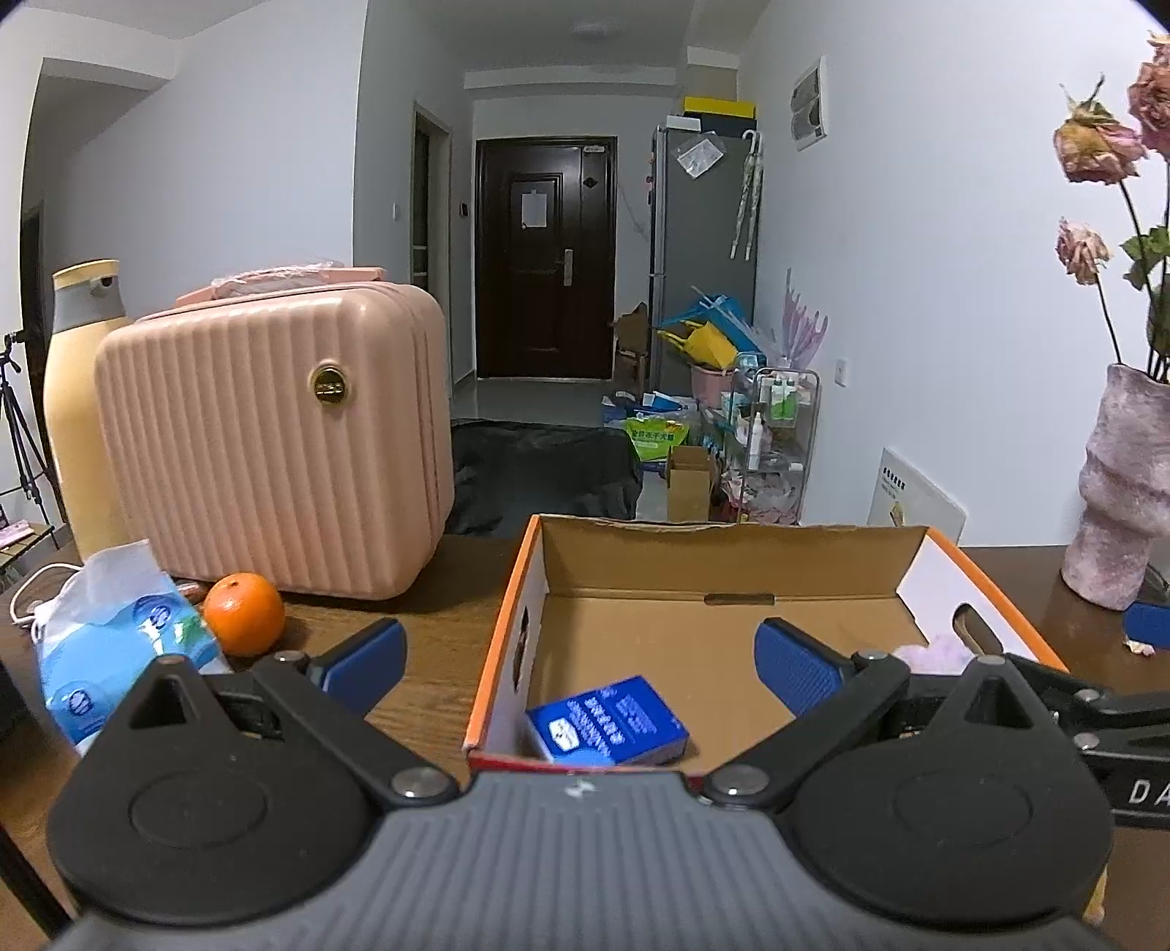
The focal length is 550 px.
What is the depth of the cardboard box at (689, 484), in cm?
211.4
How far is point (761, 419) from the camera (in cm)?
190.4
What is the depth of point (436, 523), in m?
0.426
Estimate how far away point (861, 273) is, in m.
1.454
